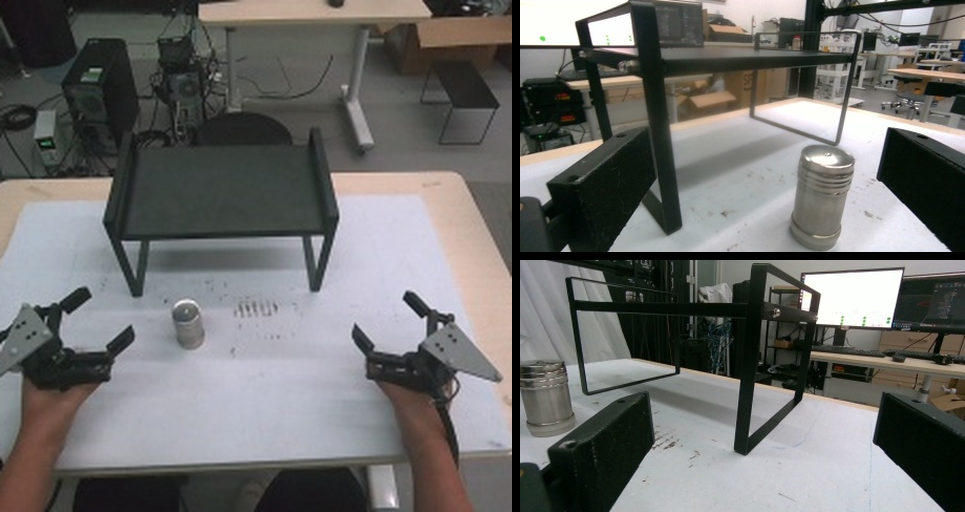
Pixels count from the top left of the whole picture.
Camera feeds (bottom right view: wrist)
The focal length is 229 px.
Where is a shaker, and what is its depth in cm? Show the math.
Pixel: (545, 398)
Opposite edges: (539, 361), (552, 435)
Apparent span = sqrt((552 - 539)^2 + (435 - 361)^2) = 75 px
Physical span: about 8.1 cm
Depth = focal length * physical span / apparent span = 229 * 8.1 / 75 = 24.7 cm
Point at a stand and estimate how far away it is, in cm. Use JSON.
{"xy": [751, 359], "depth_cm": 20.7}
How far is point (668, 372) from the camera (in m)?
0.55
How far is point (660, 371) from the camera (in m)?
0.56
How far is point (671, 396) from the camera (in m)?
0.39
